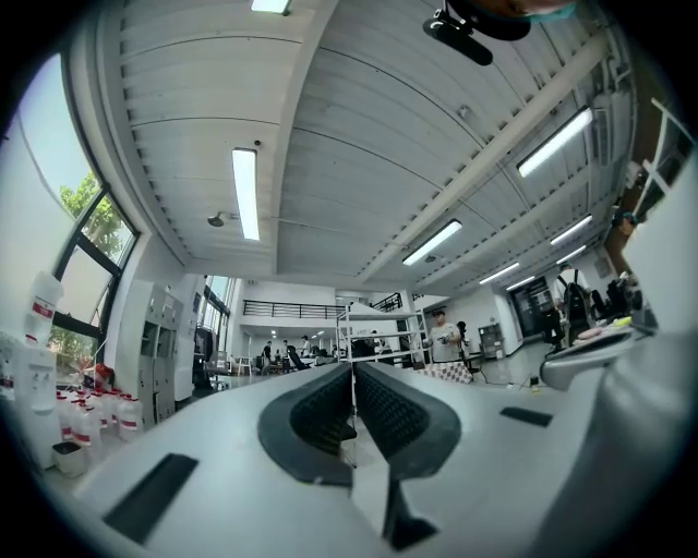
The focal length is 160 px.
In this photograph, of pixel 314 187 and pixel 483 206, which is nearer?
pixel 314 187

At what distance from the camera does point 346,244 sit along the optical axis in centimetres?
286.8

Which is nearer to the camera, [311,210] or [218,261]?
[311,210]

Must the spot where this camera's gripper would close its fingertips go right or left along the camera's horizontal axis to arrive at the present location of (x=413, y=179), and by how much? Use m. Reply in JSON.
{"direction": "right", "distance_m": 0.745}

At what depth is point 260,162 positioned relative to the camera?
4.508 ft

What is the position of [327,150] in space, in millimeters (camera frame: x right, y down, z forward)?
(-246, -1321, 1391)

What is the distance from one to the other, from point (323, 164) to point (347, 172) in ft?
0.93

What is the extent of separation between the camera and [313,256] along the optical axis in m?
3.11

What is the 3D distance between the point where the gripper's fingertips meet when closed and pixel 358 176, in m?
2.02

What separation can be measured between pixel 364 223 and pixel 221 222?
1.93 m

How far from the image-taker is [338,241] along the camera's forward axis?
2.76 metres

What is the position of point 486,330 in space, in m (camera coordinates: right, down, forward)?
(4.870, 1.784, 4.832)

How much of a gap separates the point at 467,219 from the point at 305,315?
17.489 ft

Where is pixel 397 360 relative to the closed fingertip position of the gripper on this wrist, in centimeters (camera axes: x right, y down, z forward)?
(160.4, 274.9, 529.6)

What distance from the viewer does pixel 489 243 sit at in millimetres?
2902

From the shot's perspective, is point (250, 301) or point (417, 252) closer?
point (417, 252)

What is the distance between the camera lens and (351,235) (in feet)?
8.75

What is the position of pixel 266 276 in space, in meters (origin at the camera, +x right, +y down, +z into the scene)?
(-1.774, -0.110, 3.186)

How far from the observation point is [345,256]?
320.1cm

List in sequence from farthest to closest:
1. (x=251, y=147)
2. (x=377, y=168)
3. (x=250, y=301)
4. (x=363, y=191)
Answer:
(x=250, y=301), (x=363, y=191), (x=377, y=168), (x=251, y=147)

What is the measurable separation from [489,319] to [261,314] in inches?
311.05

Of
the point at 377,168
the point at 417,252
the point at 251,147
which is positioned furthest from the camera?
the point at 417,252

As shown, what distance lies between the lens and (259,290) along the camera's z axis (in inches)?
210.38

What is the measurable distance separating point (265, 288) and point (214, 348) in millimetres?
2583

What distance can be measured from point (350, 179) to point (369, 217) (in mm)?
687

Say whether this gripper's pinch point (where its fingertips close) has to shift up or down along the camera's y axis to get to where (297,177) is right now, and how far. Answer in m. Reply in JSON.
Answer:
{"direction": "up", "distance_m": 1.233}

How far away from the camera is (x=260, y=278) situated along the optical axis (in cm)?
320.5
